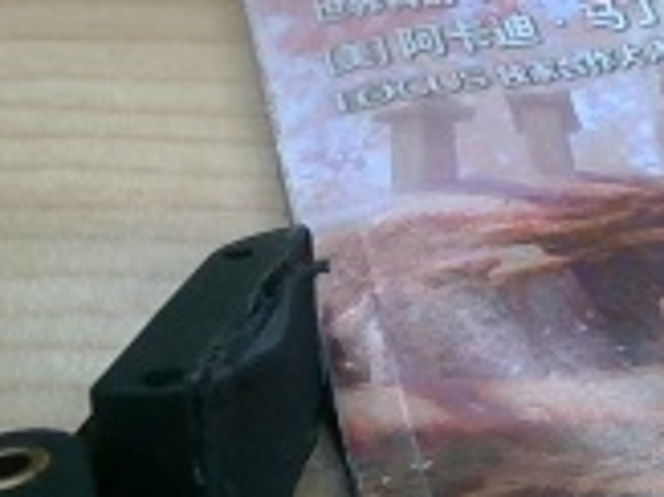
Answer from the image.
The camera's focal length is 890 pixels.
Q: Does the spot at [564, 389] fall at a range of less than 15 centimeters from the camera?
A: yes
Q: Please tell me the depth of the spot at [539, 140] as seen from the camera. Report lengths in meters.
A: 0.104 meters
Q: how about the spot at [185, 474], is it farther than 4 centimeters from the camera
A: yes
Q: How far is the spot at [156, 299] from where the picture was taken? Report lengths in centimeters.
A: 11.9 centimeters
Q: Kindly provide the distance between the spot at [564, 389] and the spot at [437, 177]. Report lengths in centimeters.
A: 2.9 centimeters
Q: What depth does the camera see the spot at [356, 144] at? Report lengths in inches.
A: 4.2 inches
